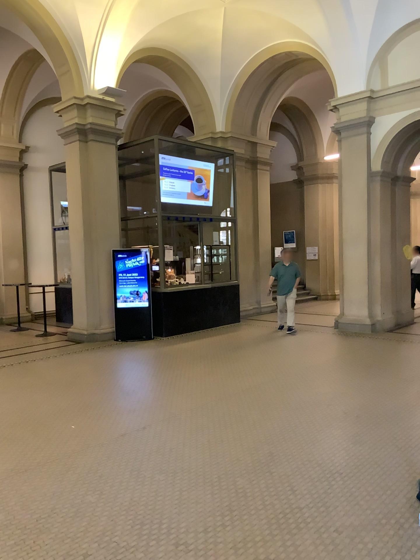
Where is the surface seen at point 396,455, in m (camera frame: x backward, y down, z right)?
(-3.66, 1.43, 1.47)

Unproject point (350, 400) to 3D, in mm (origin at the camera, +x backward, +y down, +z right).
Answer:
(-4984, 1355, 1509)

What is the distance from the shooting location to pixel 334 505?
2.98m

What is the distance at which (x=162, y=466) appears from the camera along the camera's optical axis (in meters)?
3.59

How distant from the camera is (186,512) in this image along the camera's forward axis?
9.68 feet

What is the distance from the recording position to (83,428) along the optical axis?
439 cm

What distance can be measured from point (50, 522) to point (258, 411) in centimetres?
241

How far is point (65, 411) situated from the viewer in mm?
4863

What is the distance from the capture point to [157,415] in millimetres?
4707

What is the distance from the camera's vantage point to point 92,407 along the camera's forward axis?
4.99m

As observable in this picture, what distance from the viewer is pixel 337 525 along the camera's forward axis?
2.77 metres

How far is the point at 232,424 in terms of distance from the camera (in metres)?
4.43

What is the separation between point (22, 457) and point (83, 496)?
92 centimetres

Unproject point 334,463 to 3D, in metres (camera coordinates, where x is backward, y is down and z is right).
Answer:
(-3.55, 1.45, 0.96)
